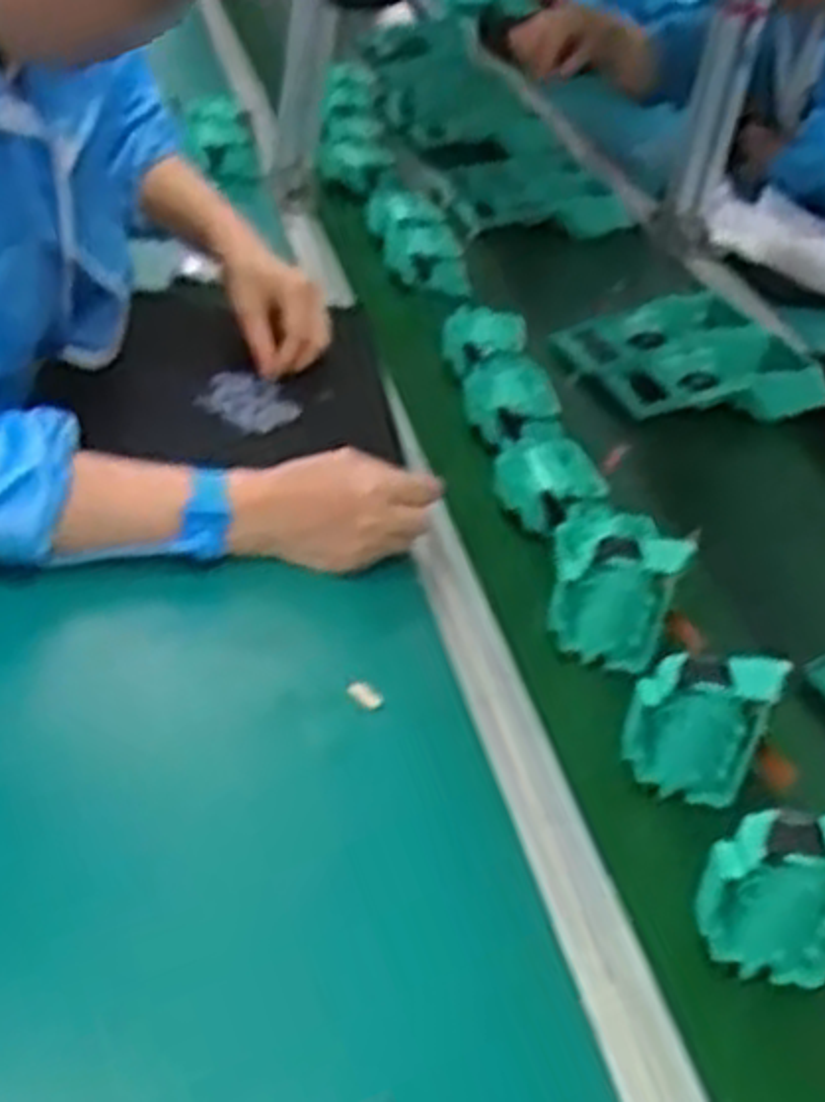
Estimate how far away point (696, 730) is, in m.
0.739
